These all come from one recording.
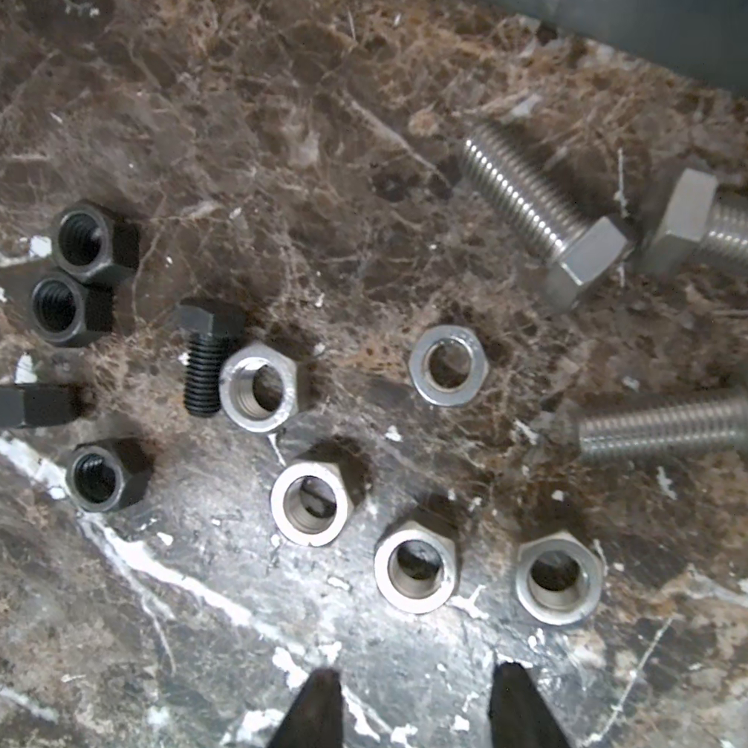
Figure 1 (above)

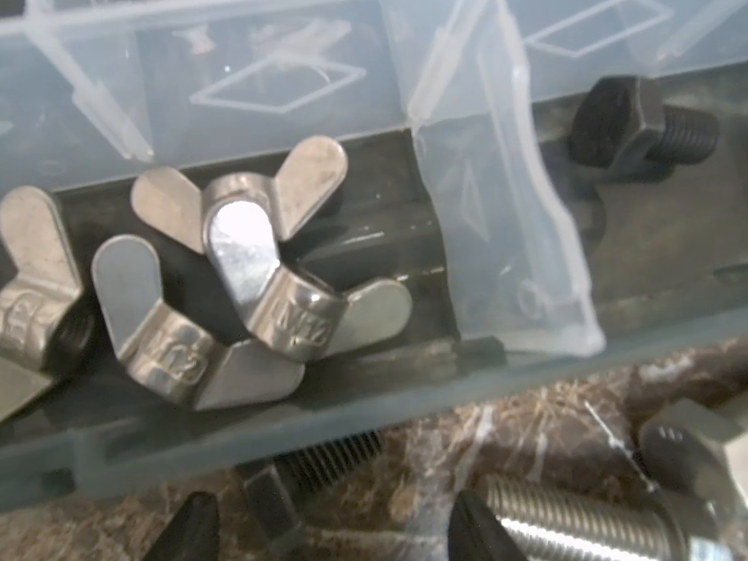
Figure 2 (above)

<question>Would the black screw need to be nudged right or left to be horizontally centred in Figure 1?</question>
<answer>right</answer>
